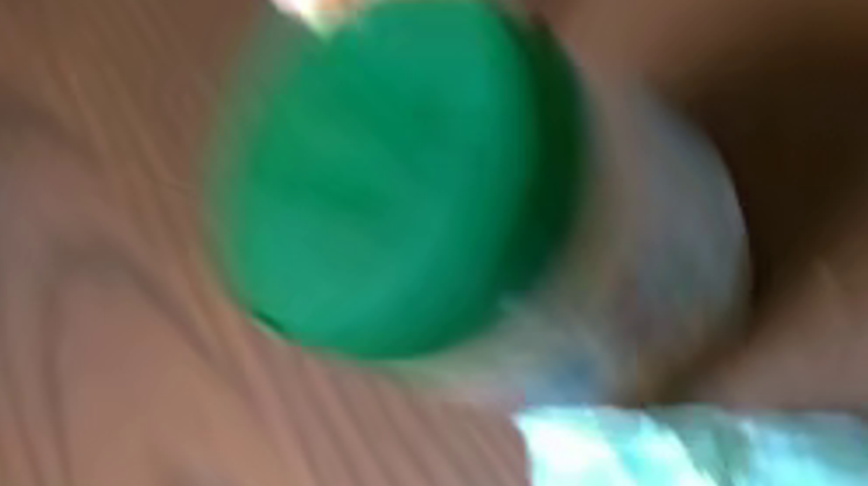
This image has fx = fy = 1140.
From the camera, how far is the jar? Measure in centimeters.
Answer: 16.3 cm
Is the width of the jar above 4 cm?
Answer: yes
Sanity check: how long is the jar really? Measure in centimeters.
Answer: 10.0 cm
